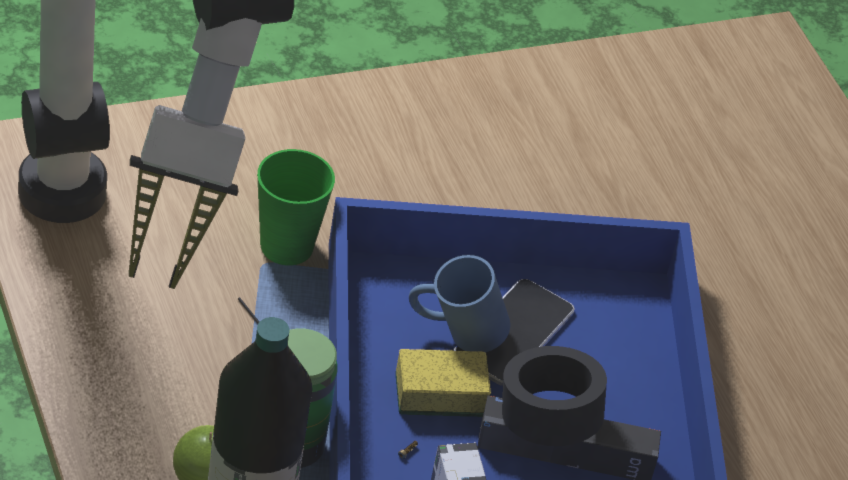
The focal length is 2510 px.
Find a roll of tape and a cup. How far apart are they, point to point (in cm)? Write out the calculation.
Roll of tape: at (559, 377), depth ≈ 264.5 cm
Cup: at (292, 203), depth ≈ 271.5 cm
Offset across the image ≈ 33.9 cm
Depth offset = 271.5 − 264.5 = 7.0 cm
Straight-line distance = √(offset across the image² + depth offset²) = √(33.9² + 7.0²) = 34.6 cm
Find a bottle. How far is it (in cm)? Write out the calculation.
Position in the image: (261, 410)
Edges: (218, 395), (309, 406)
Size in pixels = √((309 − 218)² + (406 − 395)²) = 92 px
Physical size ≈ 8.6 cm
Depth = focal length × physical size / size in pixels = 2510 × 8.6 / 92 = 234.6 cm
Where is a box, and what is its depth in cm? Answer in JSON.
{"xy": [590, 454], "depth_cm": 262.8}
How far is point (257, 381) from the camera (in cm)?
232.5
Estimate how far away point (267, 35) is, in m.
4.118
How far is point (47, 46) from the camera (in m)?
2.657
